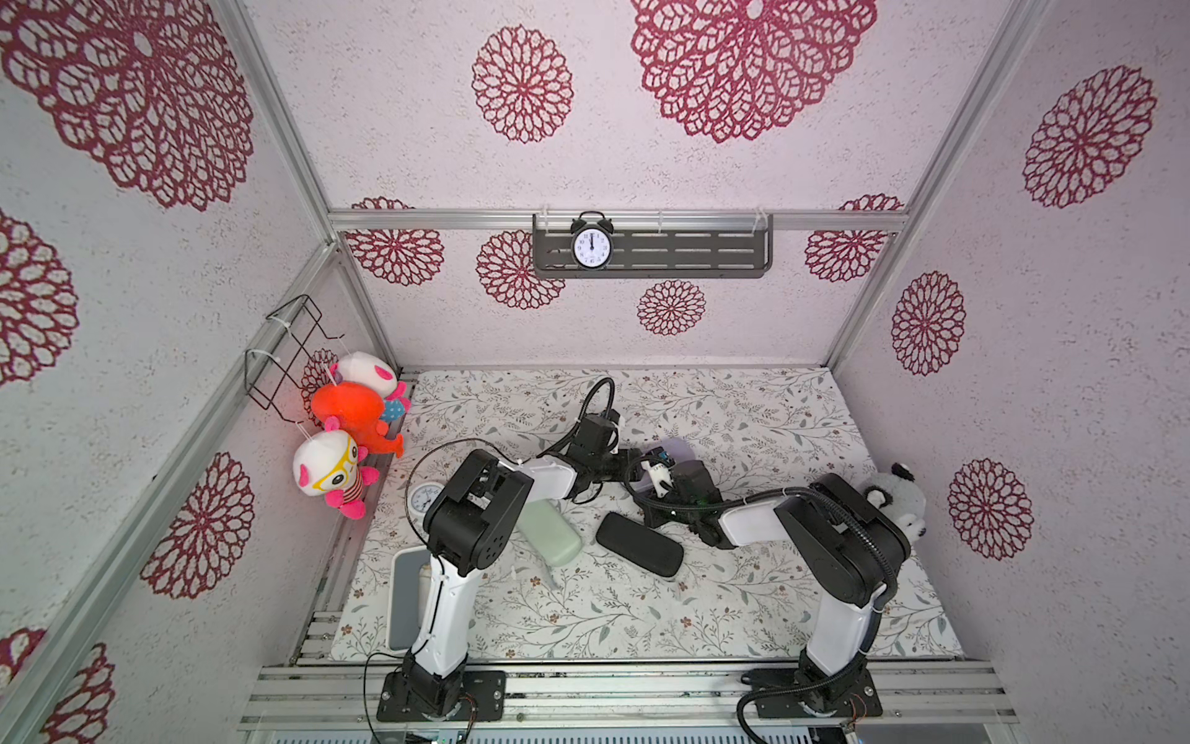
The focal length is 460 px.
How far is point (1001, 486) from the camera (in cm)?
77.1
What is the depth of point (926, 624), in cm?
83.4
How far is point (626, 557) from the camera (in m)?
0.88
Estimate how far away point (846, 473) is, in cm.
103.6
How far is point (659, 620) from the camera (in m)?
0.84
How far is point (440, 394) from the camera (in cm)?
119.2
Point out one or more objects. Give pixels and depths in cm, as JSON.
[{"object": "mint green zippered umbrella case", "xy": [555, 538], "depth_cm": 91.0}, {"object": "white pink plush doll", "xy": [359, 367], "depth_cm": 96.1}, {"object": "orange plush toy", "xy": [345, 405], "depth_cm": 91.6}, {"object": "striped plush doll with glasses", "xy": [326, 462], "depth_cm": 81.3}, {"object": "black alarm clock", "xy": [592, 248], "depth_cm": 92.0}]
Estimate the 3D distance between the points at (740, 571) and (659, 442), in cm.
33.5
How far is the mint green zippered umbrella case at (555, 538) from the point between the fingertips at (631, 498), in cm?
18.4
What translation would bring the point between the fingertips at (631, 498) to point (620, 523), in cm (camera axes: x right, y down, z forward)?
-2.8, 3.9, -5.6
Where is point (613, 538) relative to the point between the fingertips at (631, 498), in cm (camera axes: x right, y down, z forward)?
-4.2, 6.4, -7.3
